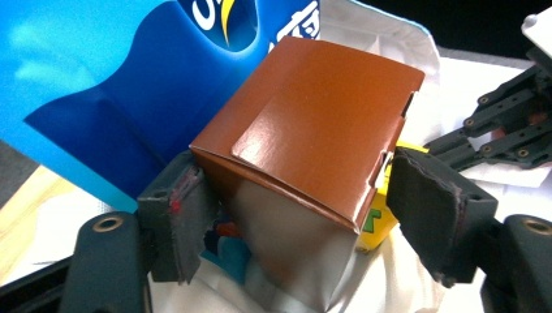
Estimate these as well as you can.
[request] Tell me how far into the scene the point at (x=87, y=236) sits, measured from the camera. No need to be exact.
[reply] 61 millimetres
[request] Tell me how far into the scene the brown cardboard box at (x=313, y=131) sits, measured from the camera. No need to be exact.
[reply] 77 millimetres
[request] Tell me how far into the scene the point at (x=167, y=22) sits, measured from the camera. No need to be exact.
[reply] 84 millimetres
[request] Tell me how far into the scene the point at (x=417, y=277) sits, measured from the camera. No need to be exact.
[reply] 181 millimetres
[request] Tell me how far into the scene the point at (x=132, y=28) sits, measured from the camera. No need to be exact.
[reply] 74 millimetres
